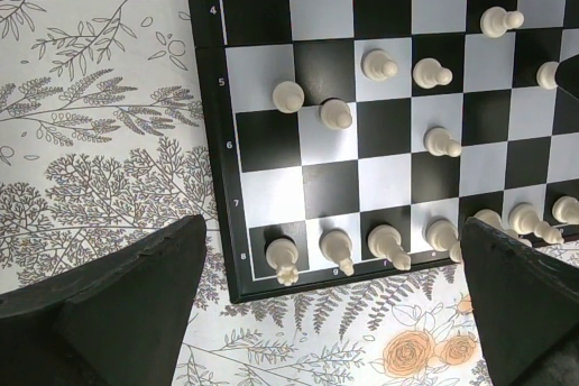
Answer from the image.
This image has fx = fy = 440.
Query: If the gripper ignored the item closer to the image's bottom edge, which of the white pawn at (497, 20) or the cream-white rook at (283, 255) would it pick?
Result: the white pawn
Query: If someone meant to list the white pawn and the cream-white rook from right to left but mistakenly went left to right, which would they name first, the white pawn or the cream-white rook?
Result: the cream-white rook
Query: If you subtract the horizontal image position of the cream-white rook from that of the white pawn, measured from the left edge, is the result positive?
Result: yes
